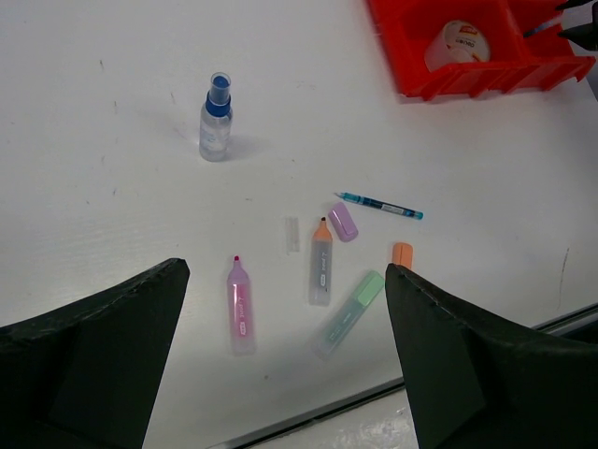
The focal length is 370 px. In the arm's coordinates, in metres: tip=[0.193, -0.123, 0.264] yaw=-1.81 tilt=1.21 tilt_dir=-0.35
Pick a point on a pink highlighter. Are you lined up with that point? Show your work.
Pink highlighter: pixel (237, 282)
Where the gripper would land if lowered straight down: (223, 315)
Error right in the image ≈ 0.011 m
Error up in the image ≈ 0.034 m
Image right, in the arm's axes = (cos(yaw), sin(yaw)) = (cos(-1.81), sin(-1.81)) = (-0.237, -0.972)
Image up, in the arm's axes = (-sin(yaw), cos(yaw)) = (0.972, -0.237)
Move = error right * image right + error up * image up = 0.011 * (-0.237, -0.972) + 0.034 * (0.972, -0.237) = (0.030, -0.019) m
Goal = tip + move = (0.193, -0.123) + (0.030, -0.019) = (0.223, -0.142) m
Length of the move = sqrt(0.030^2 + (-0.019)^2) = 0.036 m
Lined up (within 0.02 m)? 0.036 >= 0.02, so no
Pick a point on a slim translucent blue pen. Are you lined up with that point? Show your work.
Slim translucent blue pen: pixel (353, 198)
Where the gripper would land if lowered straight down: (223, 315)
Error right in the image ≈ 0.149 m
Error up in the image ≈ 0.146 m
Image right, in the arm's axes = (cos(yaw), sin(yaw)) = (cos(-1.81), sin(-1.81)) = (-0.237, -0.972)
Image up, in the arm's axes = (-sin(yaw), cos(yaw)) = (0.972, -0.237)
Move = error right * image right + error up * image up = 0.149 * (-0.237, -0.972) + 0.146 * (0.972, -0.237) = (0.107, -0.179) m
Goal = tip + move = (0.193, -0.123) + (0.107, -0.179) = (0.300, -0.302) m
Length of the move = sqrt(0.107^2 + (-0.179)^2) = 0.209 m
Lined up (within 0.02 m)? 0.209 >= 0.02, so no
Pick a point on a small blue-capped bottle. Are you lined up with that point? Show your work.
Small blue-capped bottle: pixel (217, 112)
Where the gripper would land if lowered straight down: (223, 315)
Error right in the image ≈ -0.028 m
Error up in the image ≈ 0.175 m
Image right, in the arm's axes = (cos(yaw), sin(yaw)) = (cos(-1.81), sin(-1.81)) = (-0.237, -0.972)
Image up, in the arm's axes = (-sin(yaw), cos(yaw)) = (0.972, -0.237)
Move = error right * image right + error up * image up = -0.028 * (-0.237, -0.972) + 0.175 * (0.972, -0.237) = (0.177, -0.014) m
Goal = tip + move = (0.193, -0.123) + (0.177, -0.014) = (0.370, -0.137) m
Length of the move = sqrt(0.177^2 + (-0.014)^2) = 0.178 m
Lined up (within 0.02 m)? 0.178 >= 0.02, so no
